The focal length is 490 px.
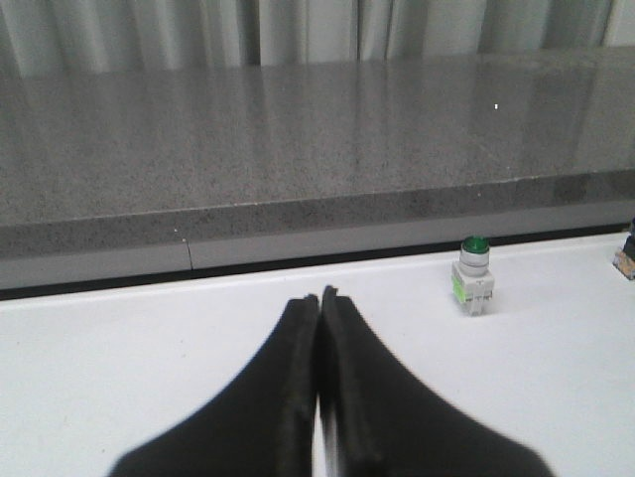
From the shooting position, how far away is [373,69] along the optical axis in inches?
40.09

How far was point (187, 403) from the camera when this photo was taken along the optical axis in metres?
0.417

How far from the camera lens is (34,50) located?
100.5 cm

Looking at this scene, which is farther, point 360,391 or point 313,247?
point 313,247

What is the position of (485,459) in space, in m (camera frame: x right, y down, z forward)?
(0.020, 0.029, 0.058)

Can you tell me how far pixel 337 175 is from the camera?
572 millimetres

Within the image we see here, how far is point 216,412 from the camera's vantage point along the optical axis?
2.74 inches

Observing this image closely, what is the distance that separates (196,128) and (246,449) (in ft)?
2.315

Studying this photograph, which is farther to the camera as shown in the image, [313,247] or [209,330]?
[313,247]

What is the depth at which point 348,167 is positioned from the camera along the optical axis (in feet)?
1.936

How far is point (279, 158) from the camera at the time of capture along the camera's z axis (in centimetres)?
62.1

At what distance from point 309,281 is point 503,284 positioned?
215mm

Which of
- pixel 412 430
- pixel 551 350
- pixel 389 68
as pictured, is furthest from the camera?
pixel 389 68

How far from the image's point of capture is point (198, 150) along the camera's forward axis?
2.140 ft

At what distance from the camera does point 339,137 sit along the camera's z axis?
0.676 meters

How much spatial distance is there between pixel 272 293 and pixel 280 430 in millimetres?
478

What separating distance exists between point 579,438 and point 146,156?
55.7 centimetres

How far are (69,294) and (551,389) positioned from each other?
49.5cm

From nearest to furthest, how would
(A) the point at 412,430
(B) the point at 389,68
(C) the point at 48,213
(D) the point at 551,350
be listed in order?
(A) the point at 412,430, (D) the point at 551,350, (C) the point at 48,213, (B) the point at 389,68

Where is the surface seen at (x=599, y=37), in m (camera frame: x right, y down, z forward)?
(0.661, -0.420, 1.151)

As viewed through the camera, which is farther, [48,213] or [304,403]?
[48,213]

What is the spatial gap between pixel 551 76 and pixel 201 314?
2.552 feet

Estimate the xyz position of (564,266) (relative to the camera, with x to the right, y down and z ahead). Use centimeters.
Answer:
(28.1, 5.8, 56.1)
